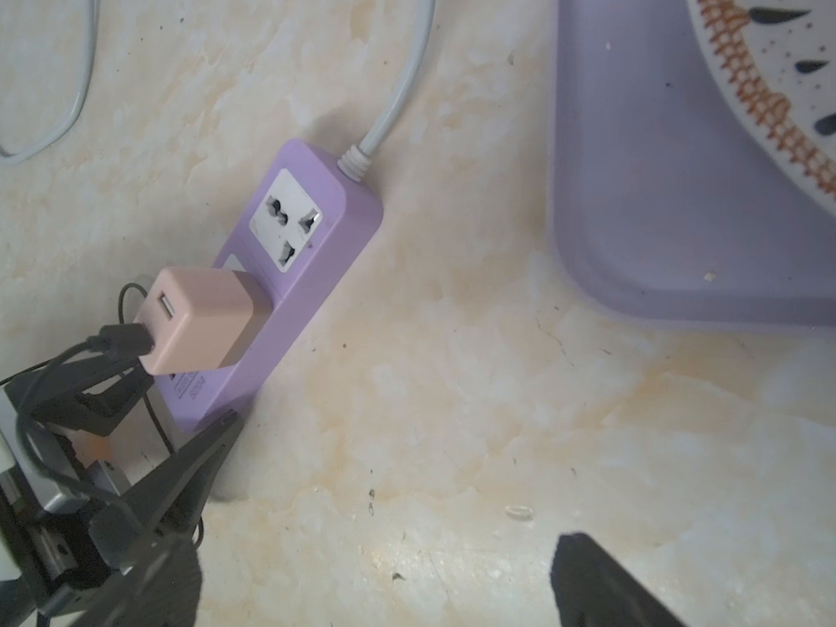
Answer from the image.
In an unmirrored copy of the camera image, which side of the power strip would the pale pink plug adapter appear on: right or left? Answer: left
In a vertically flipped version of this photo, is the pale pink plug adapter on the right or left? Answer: left
